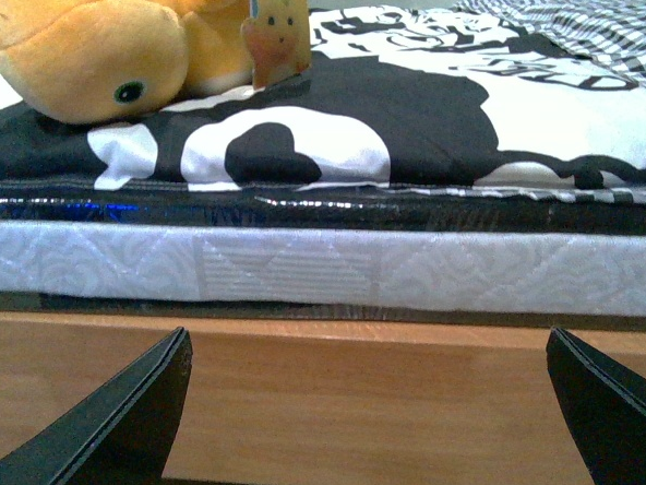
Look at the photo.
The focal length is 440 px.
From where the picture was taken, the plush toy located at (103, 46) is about twenty-two centimetres away.
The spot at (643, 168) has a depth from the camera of twenty-three centimetres.
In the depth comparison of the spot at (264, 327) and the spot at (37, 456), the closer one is the spot at (37, 456).
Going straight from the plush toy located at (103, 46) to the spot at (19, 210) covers ten centimetres.
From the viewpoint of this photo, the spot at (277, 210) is twenty-three centimetres away.
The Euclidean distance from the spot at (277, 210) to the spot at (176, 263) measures seven centimetres.
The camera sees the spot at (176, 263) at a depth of twenty-four centimetres.
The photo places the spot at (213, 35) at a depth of twenty-seven centimetres.
